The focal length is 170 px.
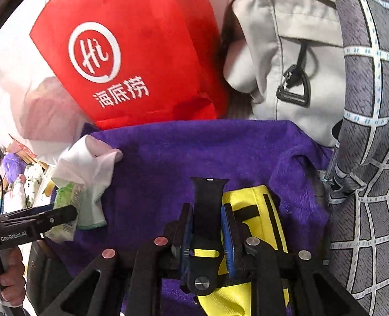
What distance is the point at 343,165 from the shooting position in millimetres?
89

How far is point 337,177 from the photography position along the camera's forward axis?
0.096 metres

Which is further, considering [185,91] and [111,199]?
[111,199]

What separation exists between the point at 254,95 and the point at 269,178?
9.3cm

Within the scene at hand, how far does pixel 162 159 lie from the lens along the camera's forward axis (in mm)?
215

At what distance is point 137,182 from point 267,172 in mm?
154

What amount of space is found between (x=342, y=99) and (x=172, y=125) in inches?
7.31

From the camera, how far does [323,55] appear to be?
0.093 m

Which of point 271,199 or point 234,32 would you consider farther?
point 234,32

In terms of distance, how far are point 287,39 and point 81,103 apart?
0.947ft

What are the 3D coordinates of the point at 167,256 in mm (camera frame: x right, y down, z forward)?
(-13, 45, 68)

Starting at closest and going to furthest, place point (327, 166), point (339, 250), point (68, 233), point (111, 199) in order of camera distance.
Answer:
1. point (339, 250)
2. point (327, 166)
3. point (68, 233)
4. point (111, 199)

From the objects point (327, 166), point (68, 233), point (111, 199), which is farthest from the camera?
point (111, 199)

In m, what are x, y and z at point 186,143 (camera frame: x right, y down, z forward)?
(-0.009, -0.016, 0.203)

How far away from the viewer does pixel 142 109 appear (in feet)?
0.673

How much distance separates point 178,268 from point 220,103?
0.184 meters

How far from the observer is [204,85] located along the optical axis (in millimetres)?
167

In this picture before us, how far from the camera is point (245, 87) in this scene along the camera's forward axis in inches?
6.67

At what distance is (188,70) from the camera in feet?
0.500

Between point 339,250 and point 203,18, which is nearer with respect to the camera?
point 339,250

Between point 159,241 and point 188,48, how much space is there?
0.152 meters

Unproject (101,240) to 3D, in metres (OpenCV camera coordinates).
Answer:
(-0.119, 0.101, 0.175)

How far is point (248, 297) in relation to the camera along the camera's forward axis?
0.253 ft
